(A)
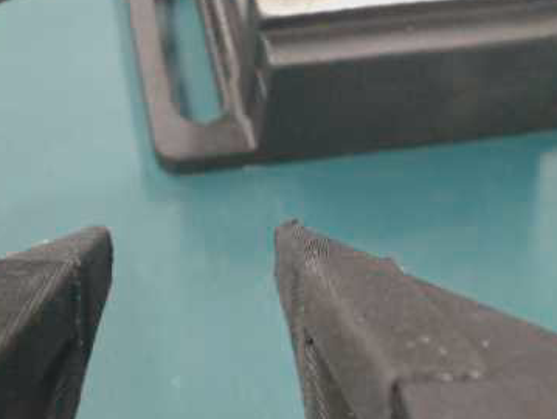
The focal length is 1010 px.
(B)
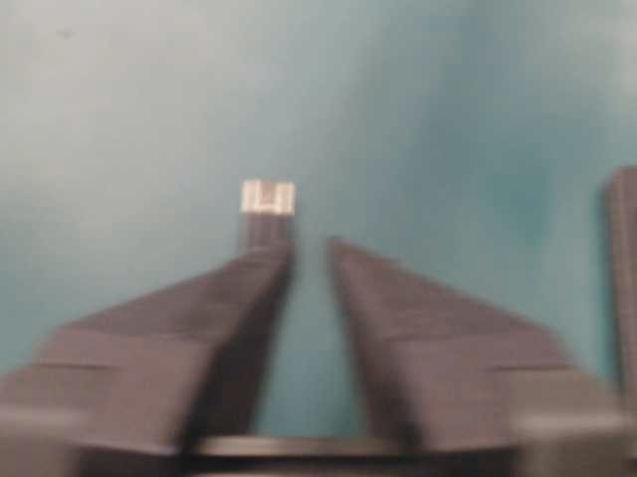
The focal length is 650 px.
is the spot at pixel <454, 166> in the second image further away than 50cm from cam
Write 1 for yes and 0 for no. 0
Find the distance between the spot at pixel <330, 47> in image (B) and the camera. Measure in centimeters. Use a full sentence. The scene depth at the spot at pixel <330, 47> in image (B) is 26cm.
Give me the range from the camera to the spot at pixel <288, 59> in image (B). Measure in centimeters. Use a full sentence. Seen from the camera, the spot at pixel <288, 59> in image (B) lies at a depth of 26cm.
